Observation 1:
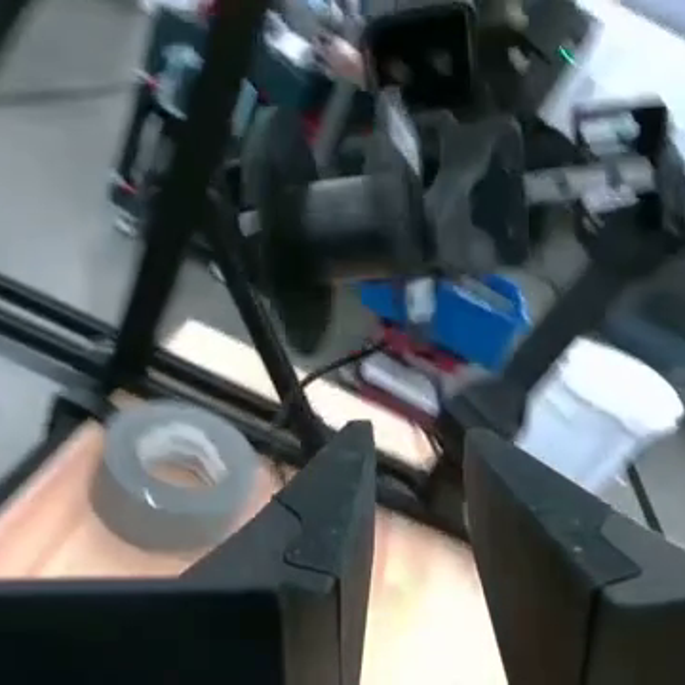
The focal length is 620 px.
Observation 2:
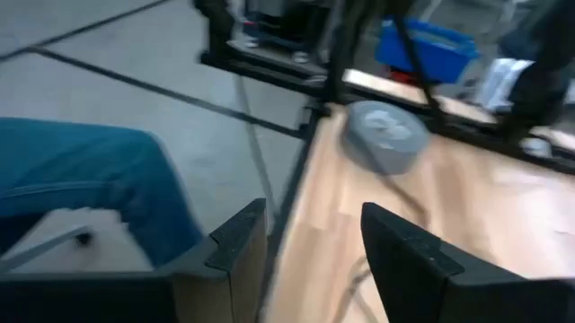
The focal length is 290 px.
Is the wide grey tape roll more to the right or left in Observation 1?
left
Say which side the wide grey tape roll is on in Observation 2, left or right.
right
